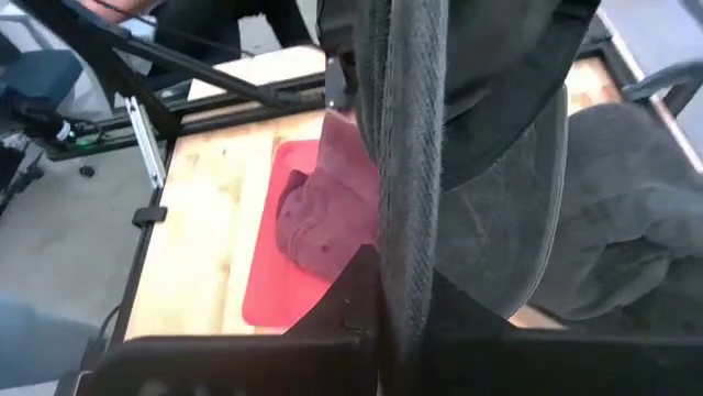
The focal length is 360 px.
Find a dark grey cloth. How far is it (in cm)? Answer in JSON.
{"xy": [631, 216], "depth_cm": 27.8}
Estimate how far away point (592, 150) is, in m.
0.29
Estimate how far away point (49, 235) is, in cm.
181.9
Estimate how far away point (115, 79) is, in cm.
54.7
